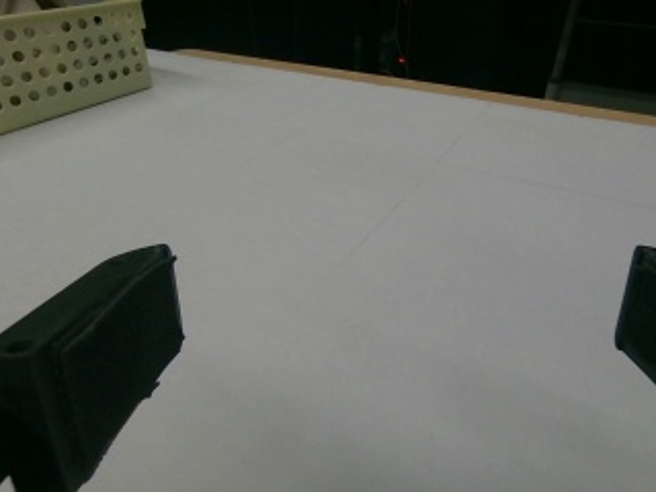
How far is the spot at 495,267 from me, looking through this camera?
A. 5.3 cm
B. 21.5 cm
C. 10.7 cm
B. 21.5 cm
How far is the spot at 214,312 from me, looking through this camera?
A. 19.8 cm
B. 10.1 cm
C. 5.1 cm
A. 19.8 cm
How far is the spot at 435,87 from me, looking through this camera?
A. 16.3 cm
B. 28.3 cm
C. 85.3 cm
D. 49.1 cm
D. 49.1 cm
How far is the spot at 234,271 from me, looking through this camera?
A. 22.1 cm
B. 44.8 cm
A. 22.1 cm
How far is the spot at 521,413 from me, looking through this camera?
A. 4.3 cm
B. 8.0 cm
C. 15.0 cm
C. 15.0 cm
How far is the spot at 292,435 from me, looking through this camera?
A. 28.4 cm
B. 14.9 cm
B. 14.9 cm
